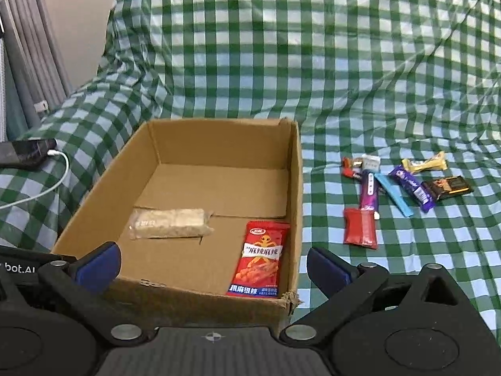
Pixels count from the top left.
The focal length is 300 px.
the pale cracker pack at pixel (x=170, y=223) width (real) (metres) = 0.043
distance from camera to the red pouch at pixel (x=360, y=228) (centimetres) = 41.5
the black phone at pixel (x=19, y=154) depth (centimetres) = 42.9
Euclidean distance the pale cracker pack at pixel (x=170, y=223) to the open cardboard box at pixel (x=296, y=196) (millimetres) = 187
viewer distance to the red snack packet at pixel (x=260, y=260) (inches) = 14.5
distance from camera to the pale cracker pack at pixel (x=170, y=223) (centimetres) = 42.4
